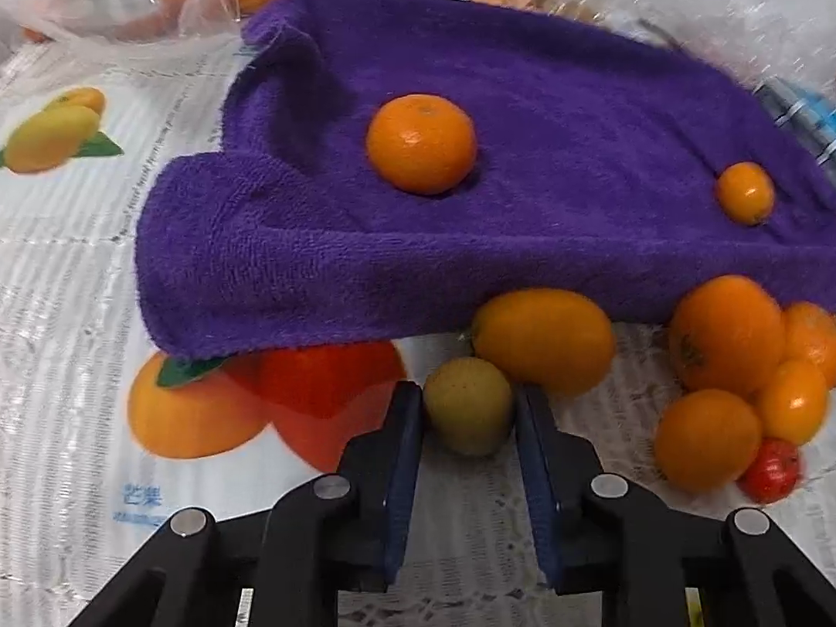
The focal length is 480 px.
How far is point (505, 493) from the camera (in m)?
0.119
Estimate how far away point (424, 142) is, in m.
0.162
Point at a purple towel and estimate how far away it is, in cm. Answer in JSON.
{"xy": [553, 142], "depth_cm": 22.9}
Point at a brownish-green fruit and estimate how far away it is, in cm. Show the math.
Position in the image: (468, 420)
Edges: (428, 418), (512, 397)
Size in the image = √((512 - 428)² + (418 - 397)²) = 87 px
True size ≈ 2.1 cm
Distance = focal length × true size / size in the image = 480 × 2.1 / 87 = 11.6 cm
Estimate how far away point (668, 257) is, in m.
0.143
